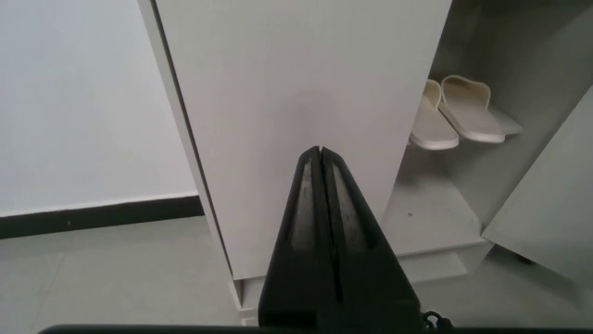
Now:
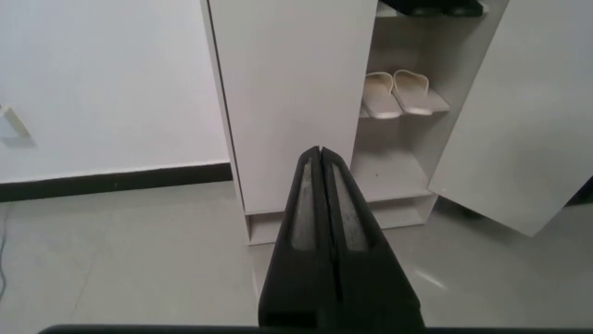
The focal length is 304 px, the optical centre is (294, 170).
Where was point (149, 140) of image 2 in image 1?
[106, 169]
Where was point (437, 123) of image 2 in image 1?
[497, 150]
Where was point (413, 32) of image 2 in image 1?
[462, 21]
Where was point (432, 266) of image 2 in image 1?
out of view
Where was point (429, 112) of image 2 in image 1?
[500, 139]
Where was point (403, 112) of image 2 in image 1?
[460, 139]
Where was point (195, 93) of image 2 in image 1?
[162, 107]
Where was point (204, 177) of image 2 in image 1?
[183, 212]
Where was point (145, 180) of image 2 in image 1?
[107, 217]
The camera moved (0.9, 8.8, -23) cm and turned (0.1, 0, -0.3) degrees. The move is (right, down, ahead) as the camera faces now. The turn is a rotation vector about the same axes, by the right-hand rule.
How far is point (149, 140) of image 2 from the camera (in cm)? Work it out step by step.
In image 1: (106, 169)
Lens distortion: small
Without the rotation = (106, 169) rotated by (-0.1, 0, 0.3) degrees = (106, 169)
Parallax in x = 106 - 149 = -43 px
Pixels from centre = 106 - 294 = -188 px
Depth = (focal length × move right - pixels from centre × move ahead) / parallax = (304 × 0.9 - (-188) × (-23)) / (-43) = (273.6 - 4324) / (-43) = -4050.4 / (-43) = 94.2 cm
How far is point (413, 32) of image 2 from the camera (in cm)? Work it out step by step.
In image 1: (462, 21)
Lens distortion: small
Without the rotation = (462, 21) rotated by (-0.1, 0, 0.3) degrees = (463, 23)
Parallax in x = 463 - 413 = 50 px
Pixels from centre = 463 - 294 = 169 px
Depth = (focal length × move right - pixels from centre × move ahead) / parallax = (304 × 0.9 - 169 × (-23)) / 50 = (273.6 - (-3887)) / 50 = 4160.6 / 50 = 83.2 cm
